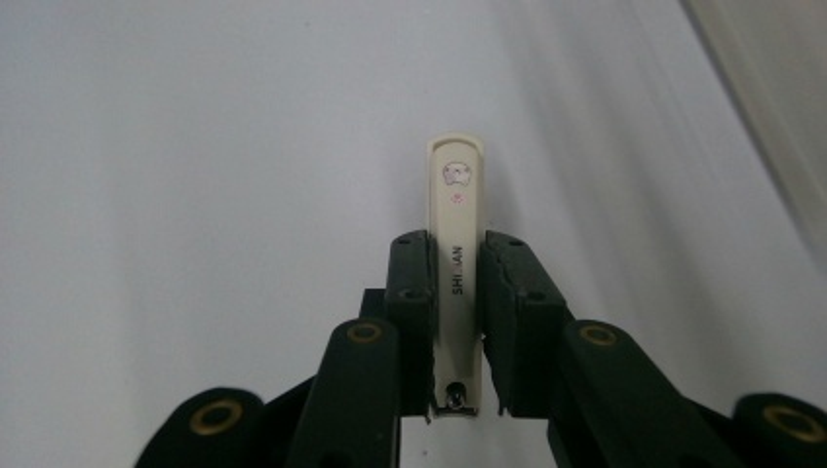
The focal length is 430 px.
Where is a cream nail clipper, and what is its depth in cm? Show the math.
Position in the image: (455, 242)
Edges: (456, 135), (456, 414)
Size in the image = 414 - 135 = 279 px
Actual size ~ 5.9 cm
Depth = focal length * actual size / size in the image = 430 * 5.9 / 279 = 9.1 cm
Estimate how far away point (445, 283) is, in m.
0.089
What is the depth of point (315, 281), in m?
0.136
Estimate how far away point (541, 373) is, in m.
0.072
